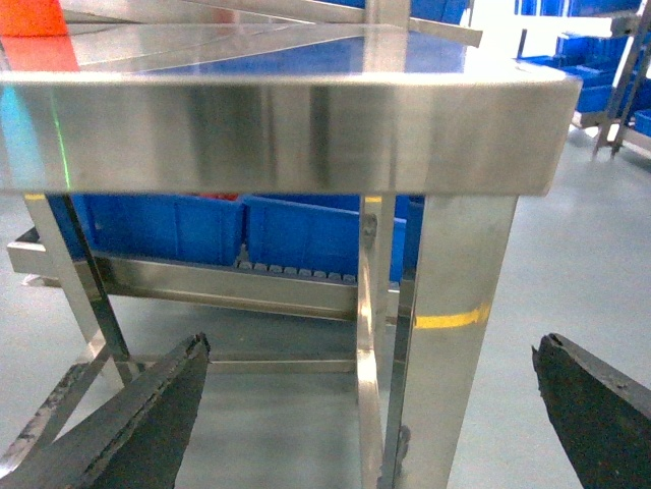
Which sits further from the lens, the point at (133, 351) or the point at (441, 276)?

Ranking the point at (441, 276) and the point at (133, 351) by depth, the farther comes out as the point at (133, 351).

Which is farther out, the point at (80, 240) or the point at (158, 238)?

As for the point at (80, 240) and the point at (158, 238), the farther away is the point at (158, 238).

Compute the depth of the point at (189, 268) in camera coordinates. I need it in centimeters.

Relative to the camera, the point at (189, 268) sits at a depth of 90.9 centimeters.

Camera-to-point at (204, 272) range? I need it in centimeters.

The camera is separated from the point at (204, 272) by 91.6 centimeters.

